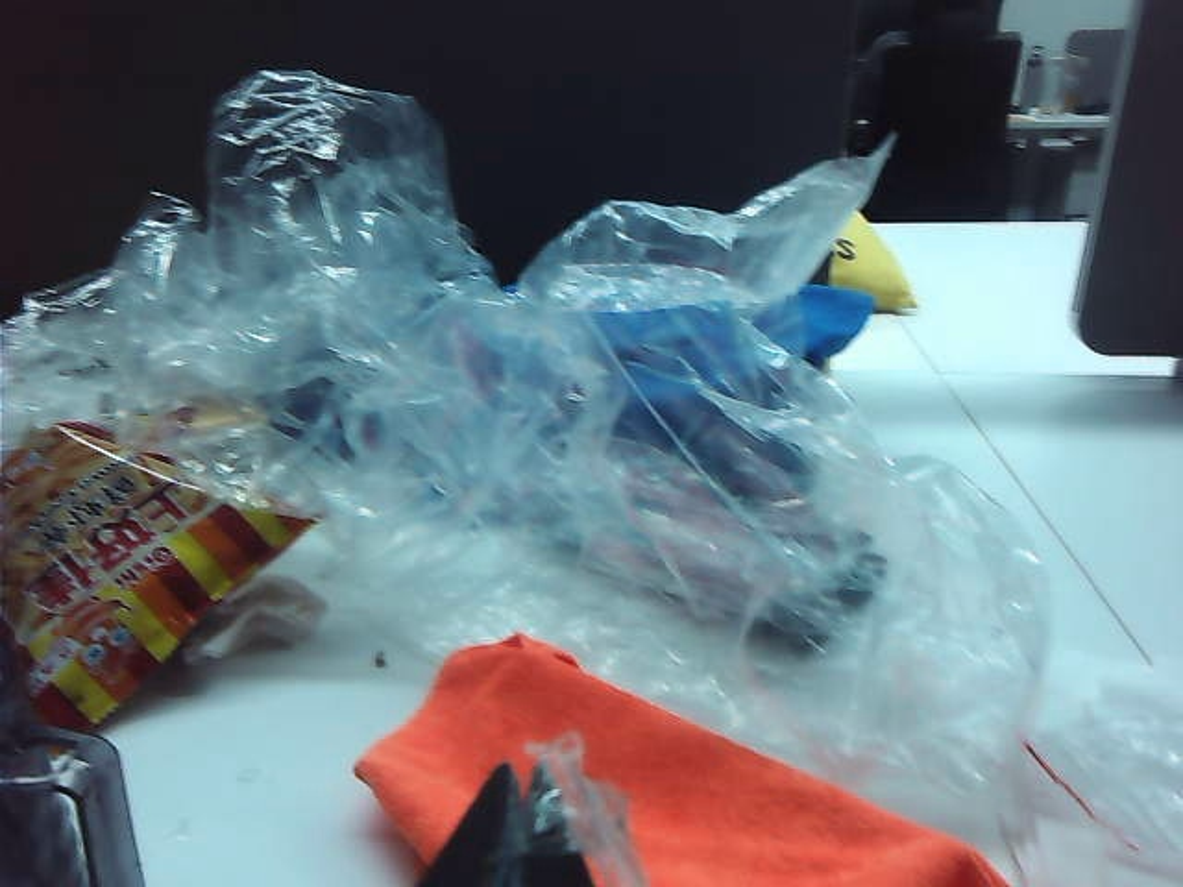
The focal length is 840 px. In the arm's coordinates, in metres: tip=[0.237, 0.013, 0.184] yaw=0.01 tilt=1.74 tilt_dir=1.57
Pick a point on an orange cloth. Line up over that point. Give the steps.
Orange cloth: pixel (682, 786)
Spot straight below the gripper: below the image
Error right in the image ≈ 0.031 m
Error up in the image ≈ 0.159 m
Image right, in the arm's axes = (cos(yaw), sin(yaw)) = (cos(0.01), sin(0.01)) = (1.000, 0.010)
Image up, in the arm's axes = (-sin(yaw), cos(yaw)) = (-0.010, 1.000)
Move = error right × image right + error up × image up = 0.031 × (1.000, 0.010) + 0.159 × (-0.010, 1.000) = (0.029, 0.159) m
Target = tip + move = (0.237, 0.013) + (0.029, 0.159) = (0.266, 0.172) m
Length of the move = √(0.029² + 0.159²) = 0.162 m
Lined up before the move (within 0.02 m)? 0.162 ≥ 0.02, so no
